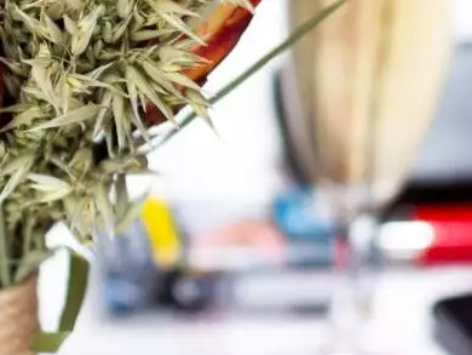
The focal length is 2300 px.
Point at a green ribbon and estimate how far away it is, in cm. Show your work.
Location: (68, 307)
Opposite edges: (47, 353), (86, 258)
Size in pixels = √((86 - 47)² + (353 - 258)²) = 103 px
Real size ≈ 2.9 cm
Distance = focal length · real size / size in pixels = 2300 · 2.9 / 103 = 64.8 cm
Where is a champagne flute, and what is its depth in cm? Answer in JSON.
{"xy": [370, 62], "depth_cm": 82.7}
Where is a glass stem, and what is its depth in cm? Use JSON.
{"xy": [351, 292], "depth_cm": 86.6}
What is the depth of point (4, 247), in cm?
65.2
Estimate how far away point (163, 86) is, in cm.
60.8
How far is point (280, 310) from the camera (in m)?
0.883
